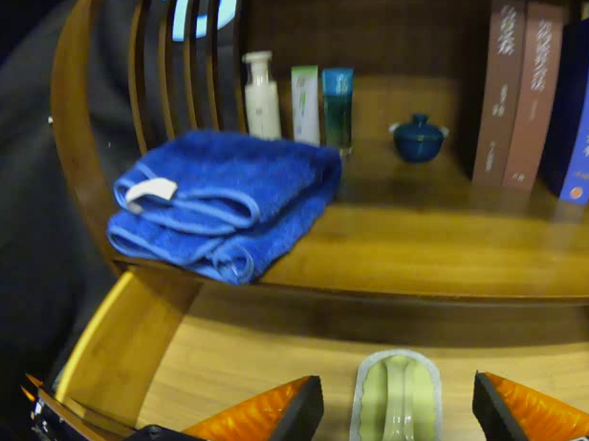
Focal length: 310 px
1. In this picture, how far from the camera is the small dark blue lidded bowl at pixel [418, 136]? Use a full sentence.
The depth at the small dark blue lidded bowl at pixel [418, 136] is 339 mm.
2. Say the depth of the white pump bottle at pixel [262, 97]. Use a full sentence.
Measured from the camera, the white pump bottle at pixel [262, 97] is 383 mm away.
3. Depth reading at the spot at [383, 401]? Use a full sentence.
In camera coordinates, the spot at [383, 401] has a depth of 198 mm.
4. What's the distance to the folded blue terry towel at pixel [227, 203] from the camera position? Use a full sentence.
The photo places the folded blue terry towel at pixel [227, 203] at a depth of 229 mm.
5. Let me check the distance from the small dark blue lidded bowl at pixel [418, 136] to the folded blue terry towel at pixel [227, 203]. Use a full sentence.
The folded blue terry towel at pixel [227, 203] lies at a distance from the small dark blue lidded bowl at pixel [418, 136] of about 242 mm.
